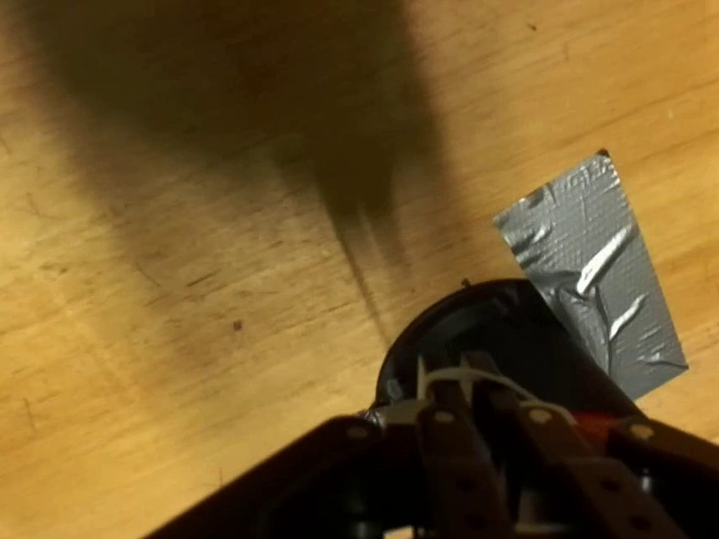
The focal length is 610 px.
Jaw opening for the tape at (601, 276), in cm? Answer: 4.6 cm
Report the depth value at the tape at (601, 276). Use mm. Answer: 258 mm
